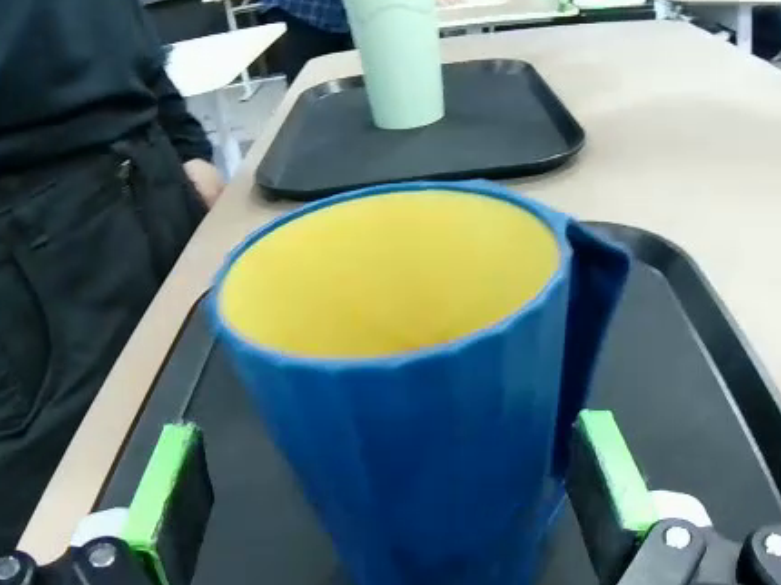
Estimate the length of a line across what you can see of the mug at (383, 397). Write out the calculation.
Actual span ≈ 9.2 cm
Endpoints: (336, 550), (450, 184)
Span in pixels = √((450 − 336)² + (550 − 184)²) = 383 px
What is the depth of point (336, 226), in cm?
15.7
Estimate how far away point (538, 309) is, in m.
0.113
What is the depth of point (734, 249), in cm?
33.4
